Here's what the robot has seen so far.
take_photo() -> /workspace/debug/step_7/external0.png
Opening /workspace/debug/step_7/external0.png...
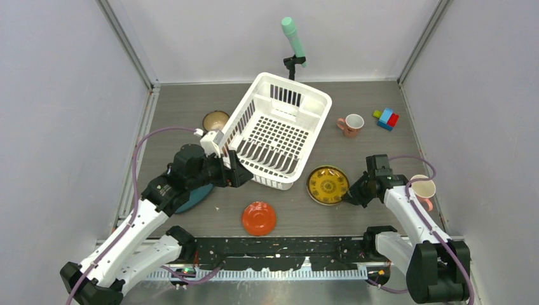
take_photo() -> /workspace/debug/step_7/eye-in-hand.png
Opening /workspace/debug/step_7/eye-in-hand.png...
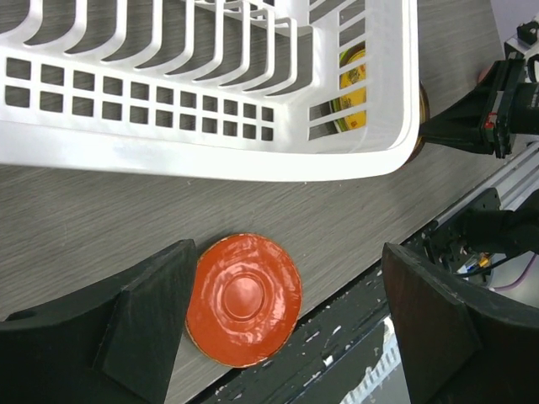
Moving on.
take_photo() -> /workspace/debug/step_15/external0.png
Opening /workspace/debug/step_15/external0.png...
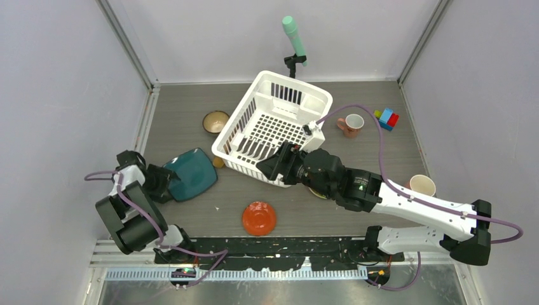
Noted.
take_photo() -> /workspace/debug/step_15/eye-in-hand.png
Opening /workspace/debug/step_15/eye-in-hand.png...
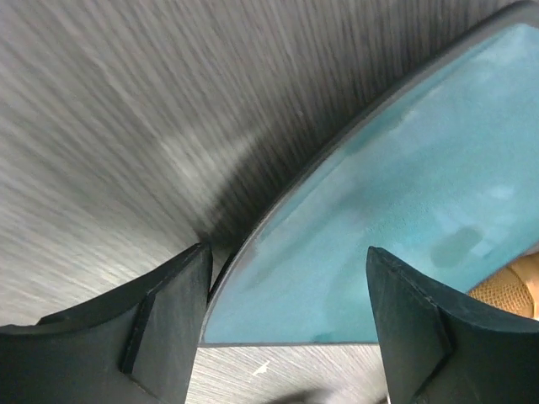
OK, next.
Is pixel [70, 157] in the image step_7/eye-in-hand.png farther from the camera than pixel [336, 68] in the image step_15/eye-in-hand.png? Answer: yes
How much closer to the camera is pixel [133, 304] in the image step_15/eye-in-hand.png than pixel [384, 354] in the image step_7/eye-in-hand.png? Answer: 35.3cm
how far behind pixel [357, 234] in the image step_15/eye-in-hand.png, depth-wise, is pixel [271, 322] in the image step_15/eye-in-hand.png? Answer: 2.7cm
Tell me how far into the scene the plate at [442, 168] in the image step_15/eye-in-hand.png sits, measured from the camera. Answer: 13.7cm
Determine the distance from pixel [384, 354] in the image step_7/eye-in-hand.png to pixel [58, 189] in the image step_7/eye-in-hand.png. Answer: 38.9cm
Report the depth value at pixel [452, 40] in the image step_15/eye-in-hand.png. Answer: 11.1cm
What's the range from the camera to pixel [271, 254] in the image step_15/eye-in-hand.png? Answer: 14.3cm
